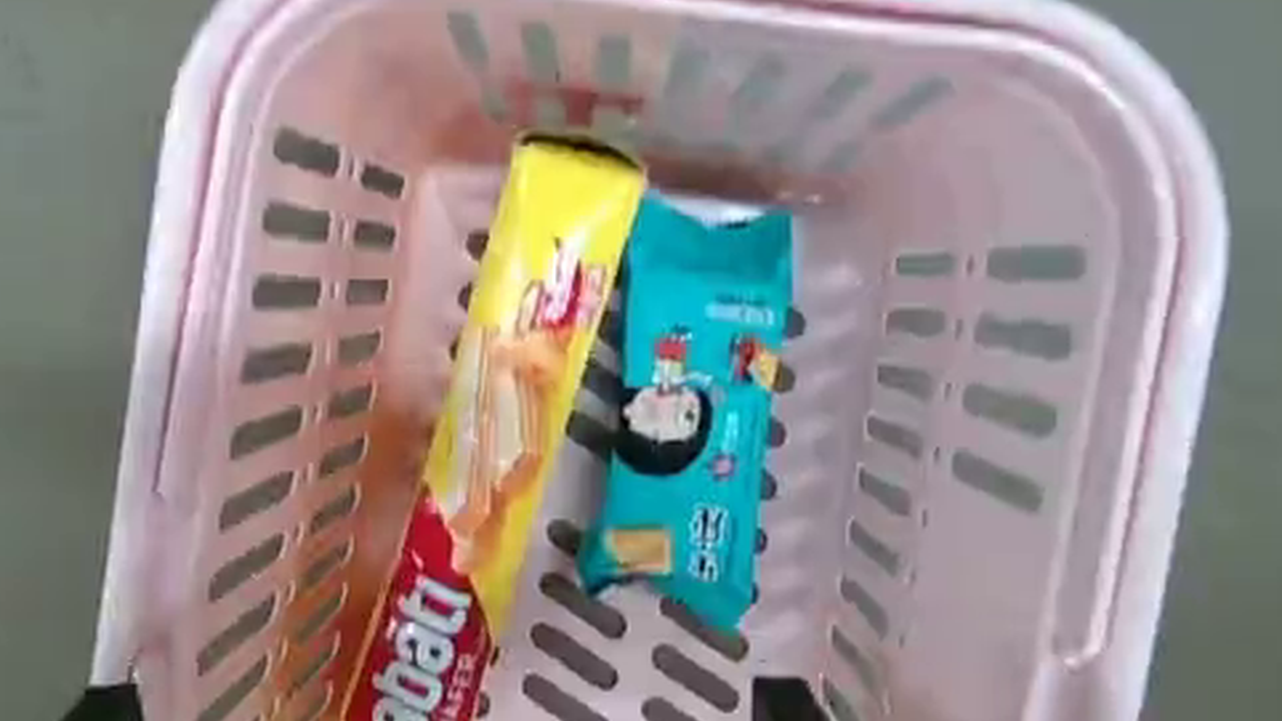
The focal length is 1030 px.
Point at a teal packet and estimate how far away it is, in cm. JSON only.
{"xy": [708, 288], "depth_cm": 30.9}
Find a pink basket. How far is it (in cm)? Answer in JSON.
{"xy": [998, 168], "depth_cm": 23.3}
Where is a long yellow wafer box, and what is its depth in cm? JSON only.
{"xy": [573, 195], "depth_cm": 25.0}
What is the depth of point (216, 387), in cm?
21.5
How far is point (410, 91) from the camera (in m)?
0.277
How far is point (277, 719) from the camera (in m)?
0.289
